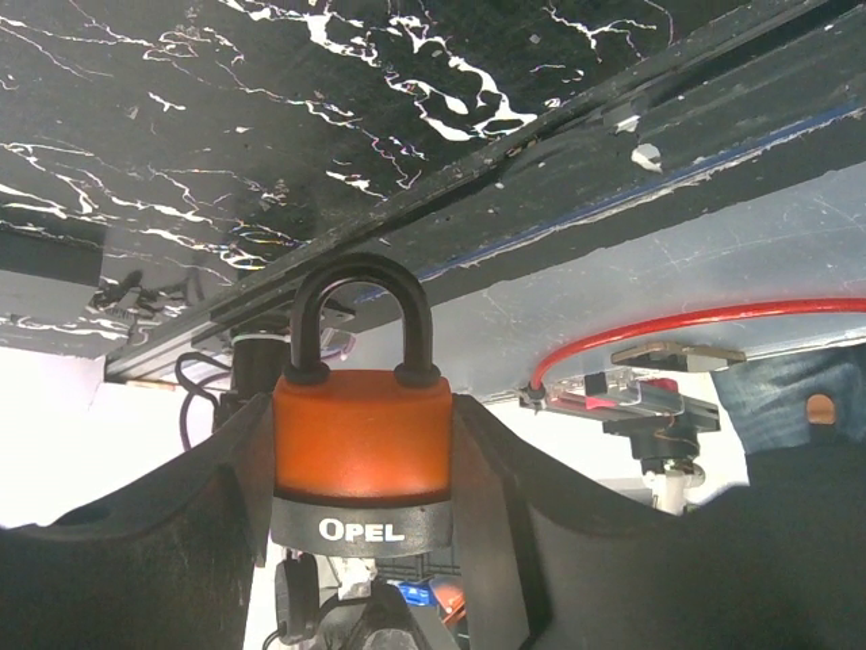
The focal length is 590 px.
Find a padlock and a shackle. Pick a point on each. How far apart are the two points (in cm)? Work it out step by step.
Padlock: at (363, 420), depth ~ 13.2 cm
Shackle: at (359, 267), depth ~ 13.2 cm
Gap in the image plane ~ 3.4 cm
Depth gap = 13.2 - 13.2 = 0.0 cm
Distance = sqrt(gap in the image plane**2 + depth gap**2) = sqrt(3.4**2 + 0.0**2) = 3.4 cm
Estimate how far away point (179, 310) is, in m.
0.526
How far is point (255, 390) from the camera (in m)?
0.528
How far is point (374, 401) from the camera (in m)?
0.133
